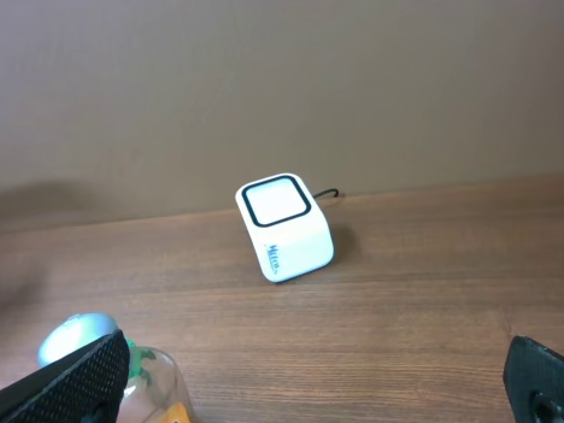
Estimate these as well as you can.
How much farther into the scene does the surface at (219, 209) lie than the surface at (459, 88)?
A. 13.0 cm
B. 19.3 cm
B
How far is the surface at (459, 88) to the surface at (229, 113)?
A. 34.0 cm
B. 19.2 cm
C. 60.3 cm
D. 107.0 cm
A
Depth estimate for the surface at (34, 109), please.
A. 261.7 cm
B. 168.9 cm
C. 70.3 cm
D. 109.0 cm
C
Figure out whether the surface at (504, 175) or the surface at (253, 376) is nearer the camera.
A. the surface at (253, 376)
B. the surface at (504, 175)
A
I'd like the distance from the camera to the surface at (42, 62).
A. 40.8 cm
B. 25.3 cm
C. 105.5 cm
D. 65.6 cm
D
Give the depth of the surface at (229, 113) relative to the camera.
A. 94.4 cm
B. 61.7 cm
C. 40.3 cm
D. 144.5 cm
B
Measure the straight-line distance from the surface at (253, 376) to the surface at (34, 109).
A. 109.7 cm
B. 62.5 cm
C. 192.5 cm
B
